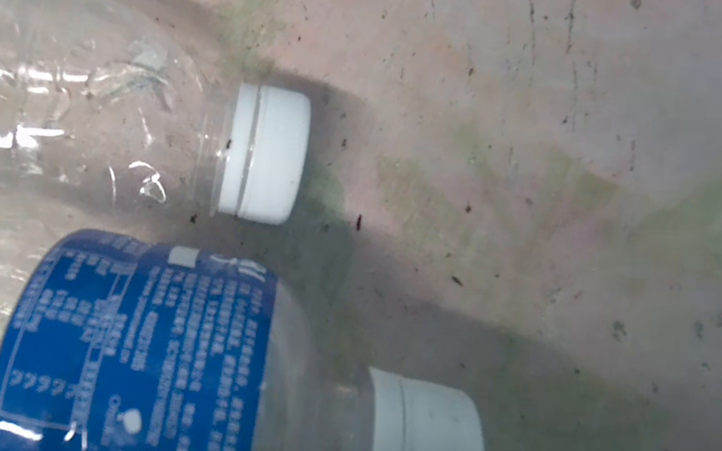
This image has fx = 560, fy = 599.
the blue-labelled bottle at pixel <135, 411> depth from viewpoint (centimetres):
8.4
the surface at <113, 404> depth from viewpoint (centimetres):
8.4
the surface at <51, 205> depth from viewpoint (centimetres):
14.7
